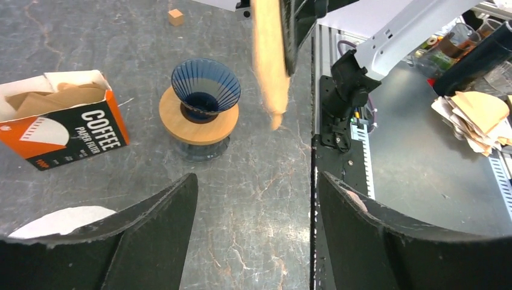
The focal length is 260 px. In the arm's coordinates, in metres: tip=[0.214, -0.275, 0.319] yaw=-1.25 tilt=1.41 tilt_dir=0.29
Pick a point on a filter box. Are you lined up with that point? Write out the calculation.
Filter box: pixel (61, 136)
Where the gripper would land, going straight down: (223, 253)
Offset right in the image: about -0.243 m
Offset up in the image: about 0.139 m
Image right, in the arm's axes = (cos(yaw), sin(yaw)) = (cos(-1.25), sin(-1.25)) = (0.315, -0.949)
Image up, in the arm's axes = (-sin(yaw), cos(yaw)) = (0.949, 0.315)
Move = offset right * image right + offset up * image up = -0.243 * (0.315, -0.949) + 0.139 * (0.949, 0.315) = (0.055, 0.274) m
Goal = tip + move = (0.214, -0.275) + (0.055, 0.274) = (0.269, -0.001) m
Length of the move = sqrt(0.055^2 + 0.274^2) = 0.279 m
Lined up (within 0.02 m)? 0.279 >= 0.02, so no
